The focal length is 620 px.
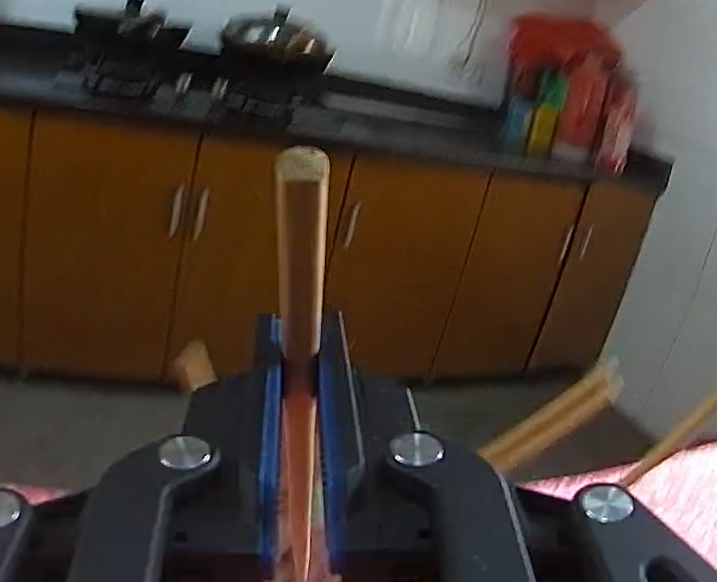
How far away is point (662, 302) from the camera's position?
6.509ft

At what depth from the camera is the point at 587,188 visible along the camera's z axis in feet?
6.01

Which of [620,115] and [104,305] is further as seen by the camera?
[620,115]

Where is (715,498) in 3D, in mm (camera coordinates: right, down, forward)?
(445, 276, 649)

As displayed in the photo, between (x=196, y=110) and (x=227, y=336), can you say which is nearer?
(x=196, y=110)

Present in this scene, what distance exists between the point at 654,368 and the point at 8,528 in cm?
224.3

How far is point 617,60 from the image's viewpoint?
2039 millimetres

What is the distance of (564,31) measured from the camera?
79.70 inches

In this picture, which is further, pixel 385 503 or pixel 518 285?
pixel 518 285

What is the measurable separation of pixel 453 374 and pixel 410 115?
2.833 ft

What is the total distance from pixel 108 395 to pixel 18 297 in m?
0.37

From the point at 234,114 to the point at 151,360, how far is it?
0.67m

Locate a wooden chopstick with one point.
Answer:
(303, 250)

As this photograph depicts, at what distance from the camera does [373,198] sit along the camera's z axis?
1558mm

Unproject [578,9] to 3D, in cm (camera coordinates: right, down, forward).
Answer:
(91.9, -109.6, 219.8)

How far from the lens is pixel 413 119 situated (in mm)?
1963

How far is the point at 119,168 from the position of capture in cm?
127.7

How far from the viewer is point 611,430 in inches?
78.19
